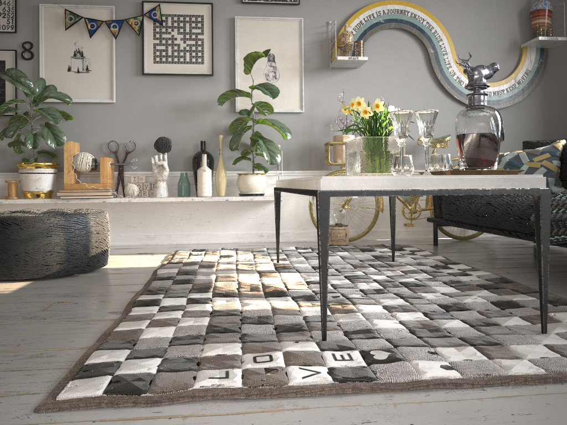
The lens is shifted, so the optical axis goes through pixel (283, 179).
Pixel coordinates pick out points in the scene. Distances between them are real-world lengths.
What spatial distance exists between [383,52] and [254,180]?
1616 mm

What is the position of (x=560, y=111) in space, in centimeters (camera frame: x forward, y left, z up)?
(444, -251, 61)

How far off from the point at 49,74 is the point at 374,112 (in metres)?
2.96

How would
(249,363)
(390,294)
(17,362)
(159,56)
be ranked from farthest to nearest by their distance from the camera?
1. (159,56)
2. (390,294)
3. (17,362)
4. (249,363)

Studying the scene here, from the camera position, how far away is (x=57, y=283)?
245cm

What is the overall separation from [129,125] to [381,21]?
2315 millimetres

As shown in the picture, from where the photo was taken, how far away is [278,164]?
4146mm

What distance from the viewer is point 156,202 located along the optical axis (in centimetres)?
404

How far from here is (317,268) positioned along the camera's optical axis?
8.85ft

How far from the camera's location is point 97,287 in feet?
7.69

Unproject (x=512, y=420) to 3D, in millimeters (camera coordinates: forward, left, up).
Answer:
(991, -463, -488)

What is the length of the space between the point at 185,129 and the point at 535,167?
262 cm

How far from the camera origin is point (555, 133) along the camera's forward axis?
4.43m

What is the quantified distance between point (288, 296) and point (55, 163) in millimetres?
2501

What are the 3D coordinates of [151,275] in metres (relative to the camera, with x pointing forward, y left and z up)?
(2.64, 0.71, -0.52)

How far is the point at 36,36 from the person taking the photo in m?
3.96

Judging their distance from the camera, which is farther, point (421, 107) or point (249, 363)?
point (421, 107)

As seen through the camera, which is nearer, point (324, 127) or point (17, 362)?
point (17, 362)

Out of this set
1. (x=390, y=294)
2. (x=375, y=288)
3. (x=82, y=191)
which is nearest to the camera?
(x=390, y=294)

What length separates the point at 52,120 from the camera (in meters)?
3.54

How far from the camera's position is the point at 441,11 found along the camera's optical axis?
4.32 meters

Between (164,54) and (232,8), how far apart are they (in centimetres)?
69

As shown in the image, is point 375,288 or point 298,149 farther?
point 298,149
